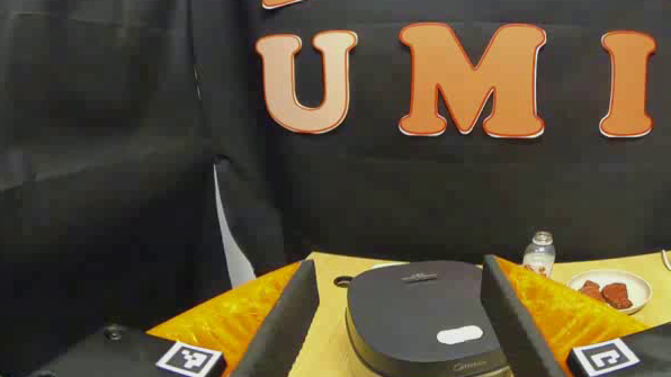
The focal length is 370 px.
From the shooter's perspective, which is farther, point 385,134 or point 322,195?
point 322,195

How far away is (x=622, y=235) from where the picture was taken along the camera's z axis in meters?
0.77

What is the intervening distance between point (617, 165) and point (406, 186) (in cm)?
57.8

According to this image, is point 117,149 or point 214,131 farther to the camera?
point 214,131

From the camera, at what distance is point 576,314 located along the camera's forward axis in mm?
92

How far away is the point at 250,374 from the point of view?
84 mm

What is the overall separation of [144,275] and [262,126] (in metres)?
0.65

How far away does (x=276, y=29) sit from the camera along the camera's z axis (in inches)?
37.50

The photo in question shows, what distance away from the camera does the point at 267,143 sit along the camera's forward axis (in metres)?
1.15

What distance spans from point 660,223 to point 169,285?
144.4cm

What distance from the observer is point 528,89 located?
749 mm

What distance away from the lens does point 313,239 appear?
1.17 m

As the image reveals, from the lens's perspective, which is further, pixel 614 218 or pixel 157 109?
pixel 157 109

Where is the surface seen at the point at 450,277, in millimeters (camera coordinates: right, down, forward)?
(172, 165, 531)

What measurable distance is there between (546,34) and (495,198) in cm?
50.1

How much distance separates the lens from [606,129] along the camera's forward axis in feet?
2.33

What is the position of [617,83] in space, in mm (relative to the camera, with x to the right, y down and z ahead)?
(701, -262, 658)

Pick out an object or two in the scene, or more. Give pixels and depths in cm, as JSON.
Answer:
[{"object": "shut cooker", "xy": [428, 351], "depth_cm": 38.8}]
